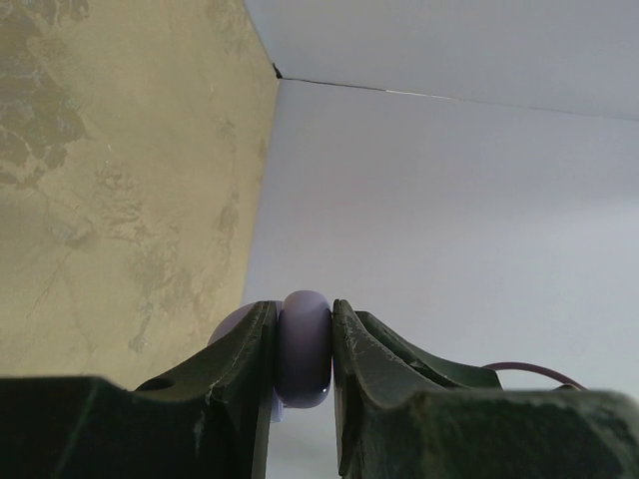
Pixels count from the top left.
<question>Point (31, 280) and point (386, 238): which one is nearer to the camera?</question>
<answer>Point (31, 280).</answer>
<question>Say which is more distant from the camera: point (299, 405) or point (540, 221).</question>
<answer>Point (540, 221).</answer>
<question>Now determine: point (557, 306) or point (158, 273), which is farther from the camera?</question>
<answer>Point (557, 306).</answer>
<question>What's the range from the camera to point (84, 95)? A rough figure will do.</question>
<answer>Around 0.29 m.</answer>
